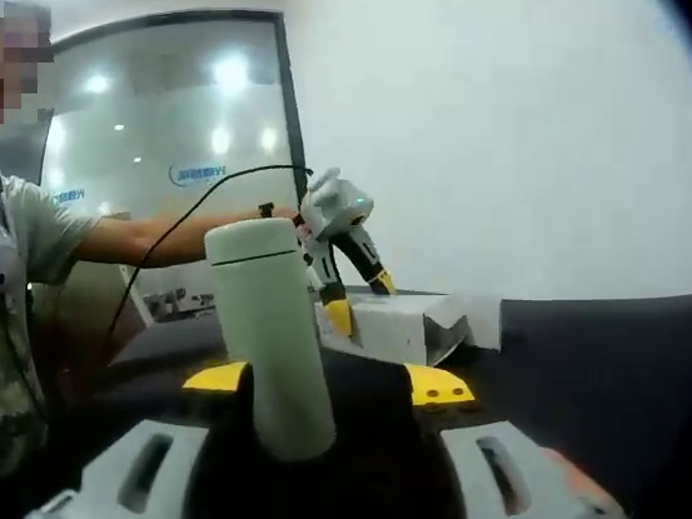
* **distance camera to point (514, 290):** 40.5 cm
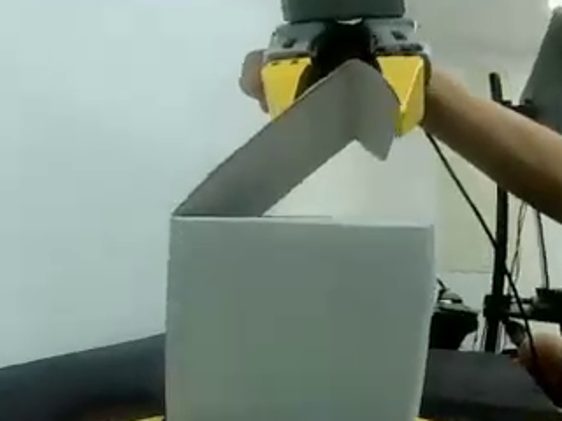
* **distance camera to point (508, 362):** 54.4 cm
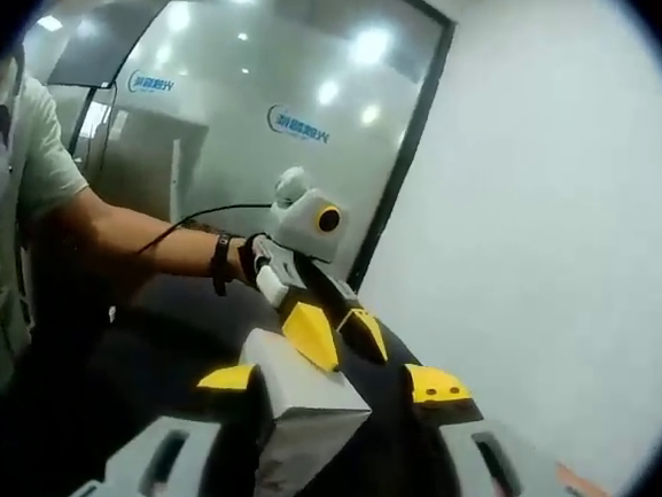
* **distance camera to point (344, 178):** 91.5 cm
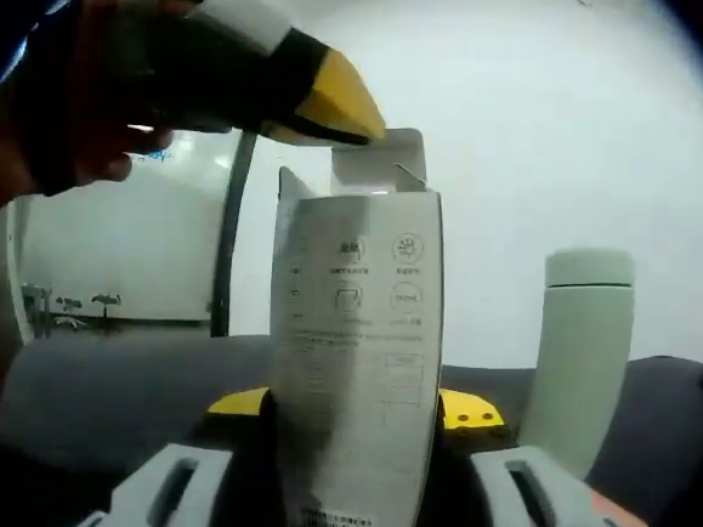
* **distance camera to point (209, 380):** 29.2 cm
